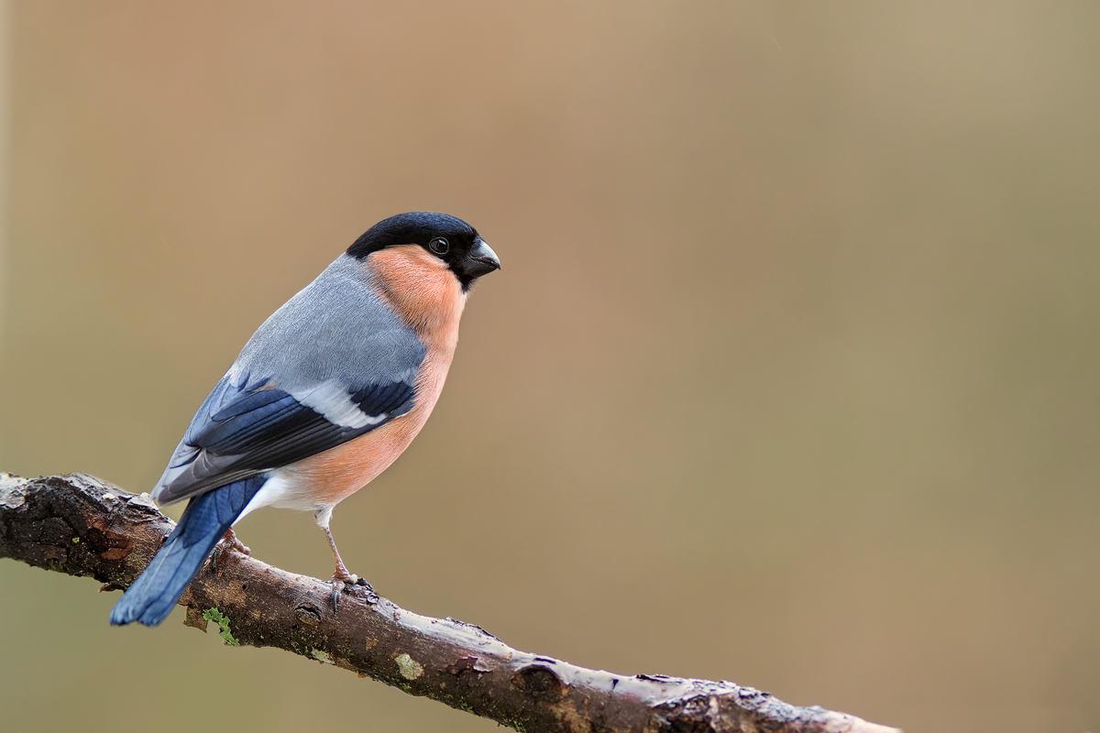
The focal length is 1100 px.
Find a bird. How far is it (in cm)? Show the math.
Location: (318, 399)
Opposite edges: (120, 623), (467, 224)
Span in pixels = √((467 - 120)² + (623 - 224)²) = 529 px
Actual span ≈ 13.5 cm
Distance = focal length · actual span / span in pixels = 1100 · 13.5 / 529 = 28.1 cm
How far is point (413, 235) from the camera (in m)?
0.31
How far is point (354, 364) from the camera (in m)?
0.29
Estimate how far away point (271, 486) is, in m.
0.27
